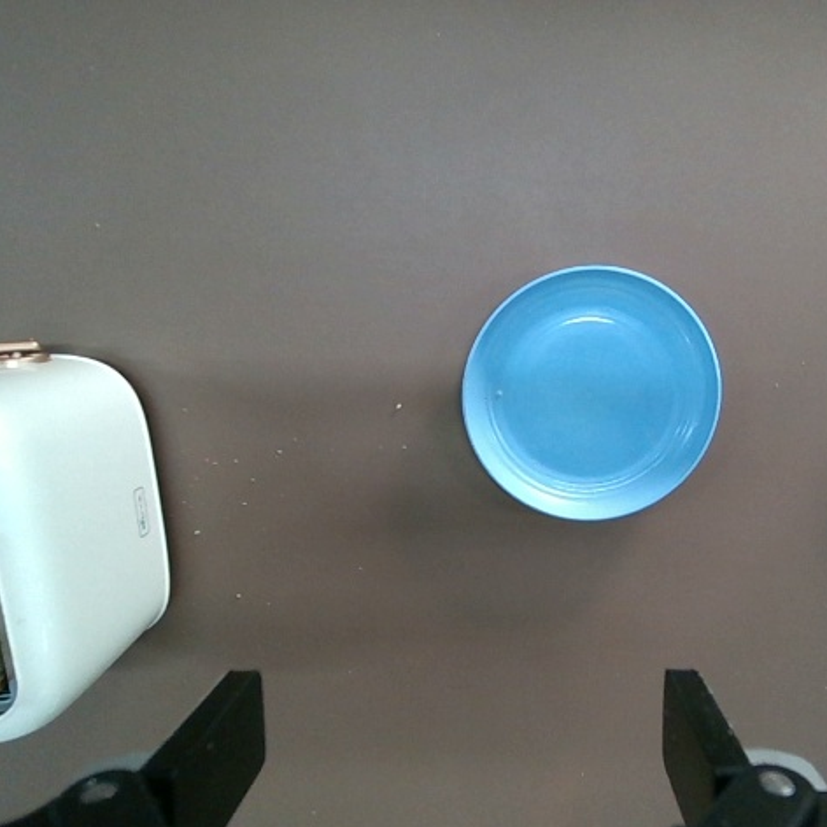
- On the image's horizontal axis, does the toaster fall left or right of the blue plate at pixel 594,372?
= left
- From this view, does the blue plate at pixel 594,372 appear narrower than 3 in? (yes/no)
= No
